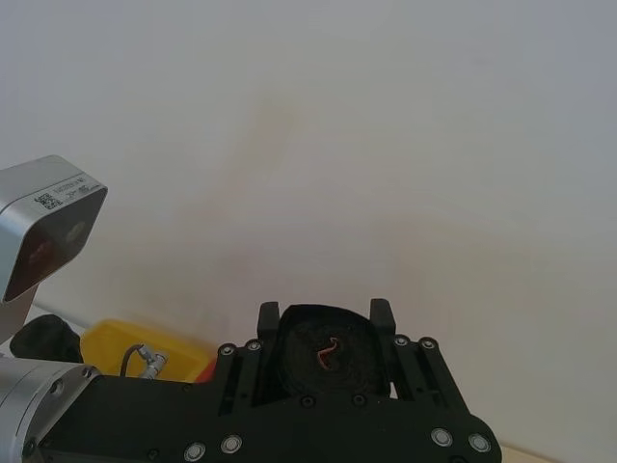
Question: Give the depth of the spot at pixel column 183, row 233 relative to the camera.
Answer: Its depth is about 0.406 metres.

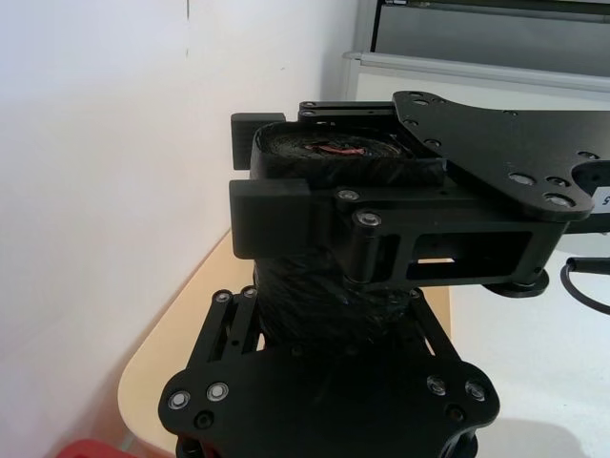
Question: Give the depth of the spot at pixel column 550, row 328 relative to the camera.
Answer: Its depth is about 0.511 metres.

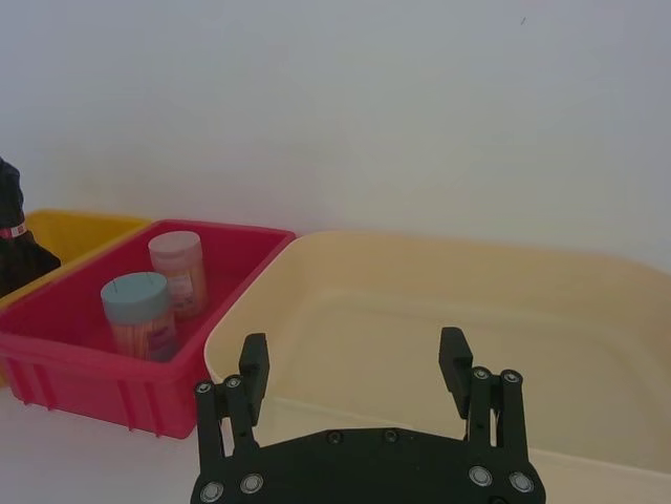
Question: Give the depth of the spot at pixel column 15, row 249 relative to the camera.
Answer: Its depth is about 0.422 metres.

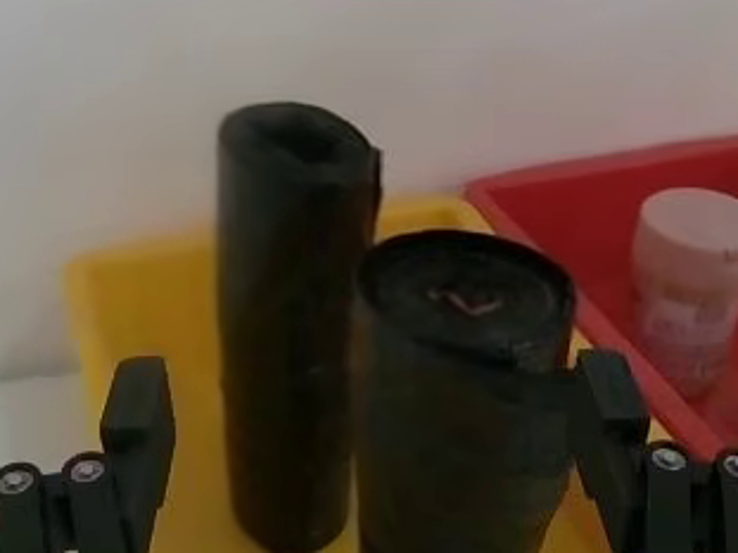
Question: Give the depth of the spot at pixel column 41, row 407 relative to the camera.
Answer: Its depth is about 0.391 metres.

